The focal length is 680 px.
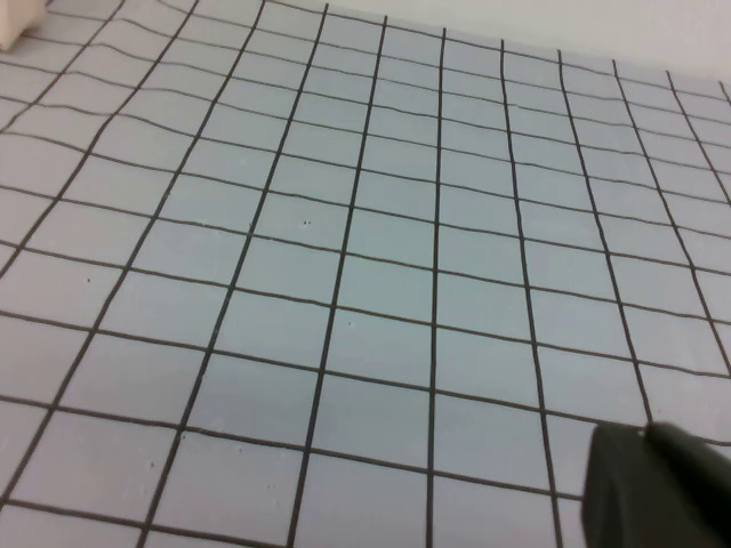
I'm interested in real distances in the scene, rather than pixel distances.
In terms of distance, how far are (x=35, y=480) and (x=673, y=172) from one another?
18.16 inches

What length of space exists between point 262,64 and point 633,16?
33.0 cm

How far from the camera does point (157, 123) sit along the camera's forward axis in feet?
1.38

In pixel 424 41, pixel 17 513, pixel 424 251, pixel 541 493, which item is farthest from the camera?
pixel 424 41

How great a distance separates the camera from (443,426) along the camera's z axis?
0.31 m

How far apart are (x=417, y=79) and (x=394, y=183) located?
13.7 cm

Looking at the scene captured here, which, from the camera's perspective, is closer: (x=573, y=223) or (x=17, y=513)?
(x=17, y=513)

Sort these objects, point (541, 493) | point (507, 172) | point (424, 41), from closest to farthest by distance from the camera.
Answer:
point (541, 493) < point (507, 172) < point (424, 41)

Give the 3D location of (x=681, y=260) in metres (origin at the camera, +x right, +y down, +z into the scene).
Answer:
(0.205, -0.013, 0.436)

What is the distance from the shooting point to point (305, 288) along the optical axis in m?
0.35

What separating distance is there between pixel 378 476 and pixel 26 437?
0.455 feet

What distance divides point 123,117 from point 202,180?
72 millimetres

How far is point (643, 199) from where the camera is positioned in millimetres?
477

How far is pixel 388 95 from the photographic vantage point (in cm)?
50.3

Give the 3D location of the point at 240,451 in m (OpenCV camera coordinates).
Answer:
(-0.047, 0.069, 0.280)

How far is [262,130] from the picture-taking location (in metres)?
0.44

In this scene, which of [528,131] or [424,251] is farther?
[528,131]

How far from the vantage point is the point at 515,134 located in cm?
50.3

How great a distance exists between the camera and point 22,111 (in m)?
0.40

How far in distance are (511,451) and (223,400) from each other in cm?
12.9

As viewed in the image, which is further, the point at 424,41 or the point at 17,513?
the point at 424,41

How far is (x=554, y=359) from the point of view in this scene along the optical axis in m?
0.35

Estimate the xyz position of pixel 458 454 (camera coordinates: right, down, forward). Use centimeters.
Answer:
(4.5, 7.6, 30.1)
